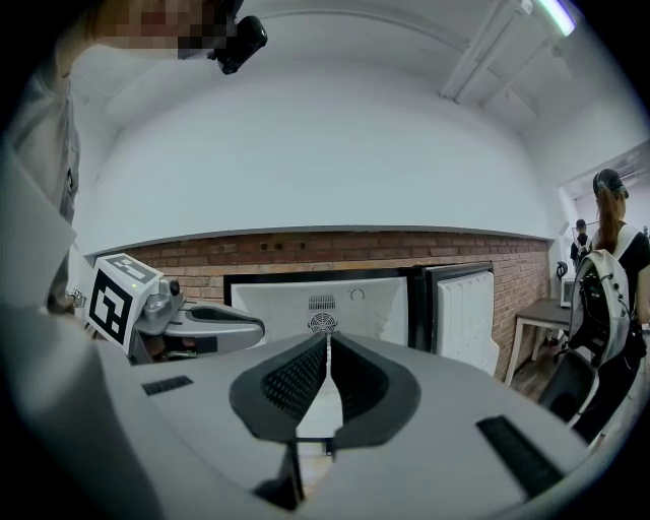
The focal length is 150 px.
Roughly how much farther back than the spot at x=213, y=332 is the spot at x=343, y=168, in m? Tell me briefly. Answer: Depth difference is 0.512 metres.
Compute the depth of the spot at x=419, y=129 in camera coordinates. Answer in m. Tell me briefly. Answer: It's roughly 0.695 metres from the lens.
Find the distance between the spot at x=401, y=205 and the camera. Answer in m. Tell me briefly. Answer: Approximately 0.636 metres.
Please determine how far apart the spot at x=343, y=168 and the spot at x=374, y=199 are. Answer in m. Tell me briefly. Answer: roughly 0.202 metres
